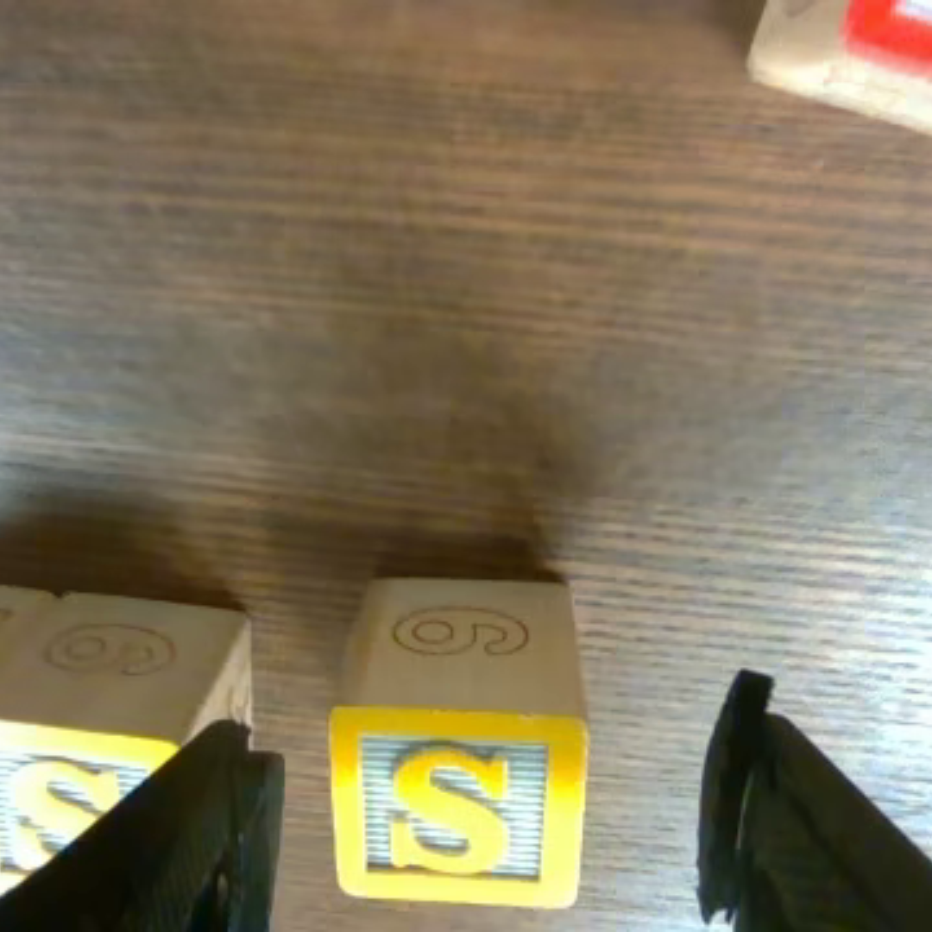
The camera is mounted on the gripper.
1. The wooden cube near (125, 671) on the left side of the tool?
Yes.
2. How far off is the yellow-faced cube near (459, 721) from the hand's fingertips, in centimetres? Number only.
0.7
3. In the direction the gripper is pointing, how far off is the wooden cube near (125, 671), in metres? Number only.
0.022
